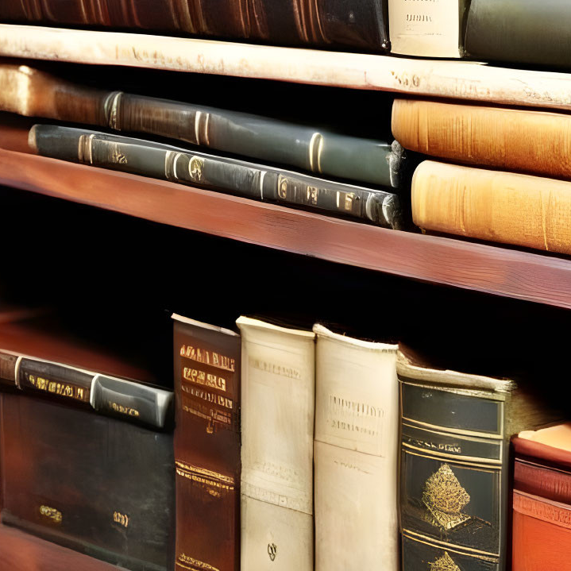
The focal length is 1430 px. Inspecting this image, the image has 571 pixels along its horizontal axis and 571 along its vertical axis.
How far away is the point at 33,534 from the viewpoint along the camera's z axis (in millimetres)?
1447

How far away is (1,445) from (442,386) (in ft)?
1.83

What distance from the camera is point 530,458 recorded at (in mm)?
1047

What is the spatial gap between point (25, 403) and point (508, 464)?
549 mm

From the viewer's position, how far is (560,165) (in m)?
0.97

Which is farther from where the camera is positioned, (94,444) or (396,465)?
(94,444)

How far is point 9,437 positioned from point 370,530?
1.47ft

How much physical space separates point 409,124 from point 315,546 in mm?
375

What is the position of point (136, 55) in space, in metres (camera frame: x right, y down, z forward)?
(-0.13, -0.19, 1.19)

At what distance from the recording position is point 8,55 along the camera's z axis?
1286mm

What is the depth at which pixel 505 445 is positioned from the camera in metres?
1.06

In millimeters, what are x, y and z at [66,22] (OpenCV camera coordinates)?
(-197, -236, 1277)

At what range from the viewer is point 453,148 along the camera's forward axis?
1031 millimetres

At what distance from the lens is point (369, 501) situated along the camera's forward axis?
1.15 meters

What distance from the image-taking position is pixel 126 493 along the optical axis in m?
1.36

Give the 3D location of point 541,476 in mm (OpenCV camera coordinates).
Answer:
(184, 137, 1042)

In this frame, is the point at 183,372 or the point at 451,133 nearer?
the point at 451,133

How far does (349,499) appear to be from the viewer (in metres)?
1.17

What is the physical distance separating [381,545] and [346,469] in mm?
66

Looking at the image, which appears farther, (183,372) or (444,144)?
(183,372)

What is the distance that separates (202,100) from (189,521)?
0.38 meters
